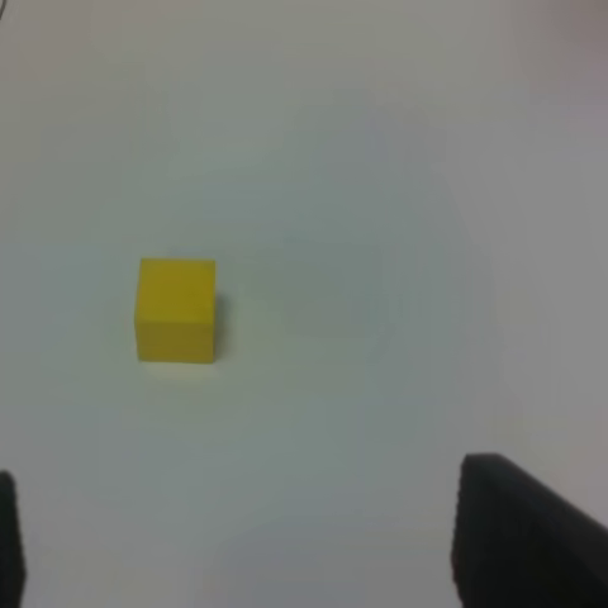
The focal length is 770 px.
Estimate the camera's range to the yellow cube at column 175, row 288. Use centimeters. 39 cm
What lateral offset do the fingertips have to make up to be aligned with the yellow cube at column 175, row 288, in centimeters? Left: 1 cm
